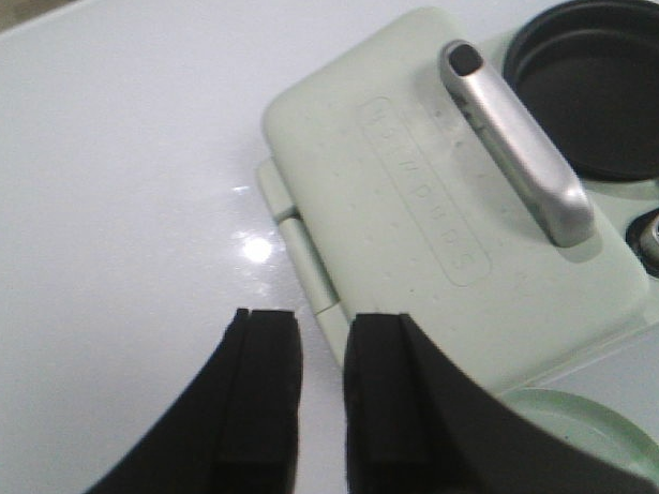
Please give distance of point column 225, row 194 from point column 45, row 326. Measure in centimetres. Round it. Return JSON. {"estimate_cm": 19}
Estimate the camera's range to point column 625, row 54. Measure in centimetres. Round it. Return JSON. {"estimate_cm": 43}
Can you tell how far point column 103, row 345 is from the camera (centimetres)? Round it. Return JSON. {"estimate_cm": 45}
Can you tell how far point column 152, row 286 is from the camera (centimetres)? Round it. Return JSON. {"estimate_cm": 46}
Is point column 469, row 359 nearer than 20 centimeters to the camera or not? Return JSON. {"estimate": false}
